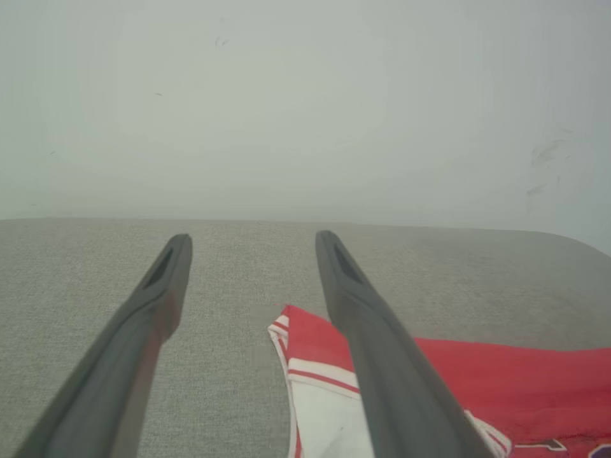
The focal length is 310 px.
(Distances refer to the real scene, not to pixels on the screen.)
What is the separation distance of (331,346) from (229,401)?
101 millimetres

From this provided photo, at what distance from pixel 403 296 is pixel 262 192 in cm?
38.2

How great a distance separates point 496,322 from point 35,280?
0.501 metres

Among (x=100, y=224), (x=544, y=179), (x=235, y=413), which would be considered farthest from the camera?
(x=544, y=179)

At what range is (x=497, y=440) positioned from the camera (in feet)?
0.785

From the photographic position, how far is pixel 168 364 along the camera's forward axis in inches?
9.75

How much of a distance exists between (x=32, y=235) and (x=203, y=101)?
13.77 inches

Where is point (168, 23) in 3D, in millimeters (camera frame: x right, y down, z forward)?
(-225, -341, 475)

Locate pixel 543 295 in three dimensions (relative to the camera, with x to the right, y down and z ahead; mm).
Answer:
(296, 83, 418)

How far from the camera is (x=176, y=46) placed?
1.618 ft

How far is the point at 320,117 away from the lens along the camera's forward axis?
0.604 meters

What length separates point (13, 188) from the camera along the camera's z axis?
54.9 centimetres

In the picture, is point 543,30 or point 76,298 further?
point 543,30

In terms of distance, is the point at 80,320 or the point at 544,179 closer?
the point at 80,320

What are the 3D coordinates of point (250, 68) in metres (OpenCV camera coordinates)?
(-0.097, -0.287, 0.535)

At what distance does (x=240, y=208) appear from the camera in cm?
66.3

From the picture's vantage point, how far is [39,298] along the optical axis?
282 millimetres

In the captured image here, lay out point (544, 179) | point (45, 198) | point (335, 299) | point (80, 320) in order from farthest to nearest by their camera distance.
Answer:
point (544, 179) → point (45, 198) → point (80, 320) → point (335, 299)

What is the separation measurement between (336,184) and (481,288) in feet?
1.160

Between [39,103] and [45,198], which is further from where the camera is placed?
[45,198]

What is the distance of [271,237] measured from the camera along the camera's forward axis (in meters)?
0.451

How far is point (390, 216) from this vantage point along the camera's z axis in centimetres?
75.1

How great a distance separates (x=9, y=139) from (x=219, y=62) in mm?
424
